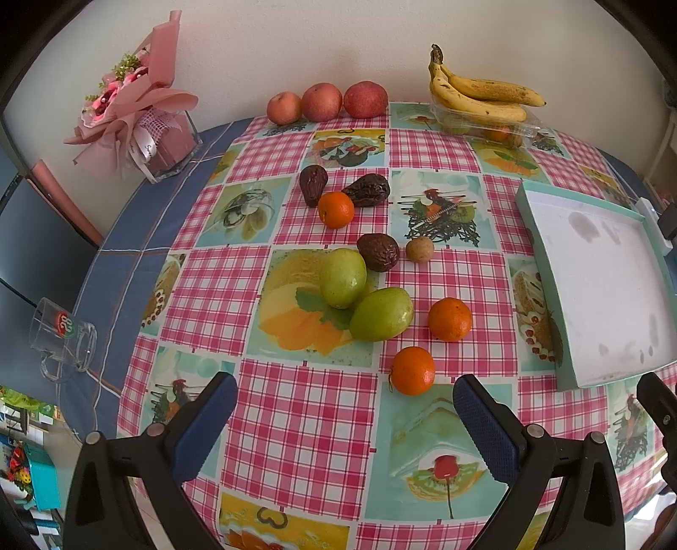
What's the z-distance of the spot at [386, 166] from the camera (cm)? Approx. 30.1 cm.
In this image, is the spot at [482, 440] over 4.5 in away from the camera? No.
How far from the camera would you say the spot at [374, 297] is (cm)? Approx. 19.4 cm.
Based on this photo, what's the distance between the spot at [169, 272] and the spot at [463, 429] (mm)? Approx. 368 mm.
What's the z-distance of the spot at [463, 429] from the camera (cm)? Approx. 16.7 cm.
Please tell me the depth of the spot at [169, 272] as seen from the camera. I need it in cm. Approx. 28.5 cm.
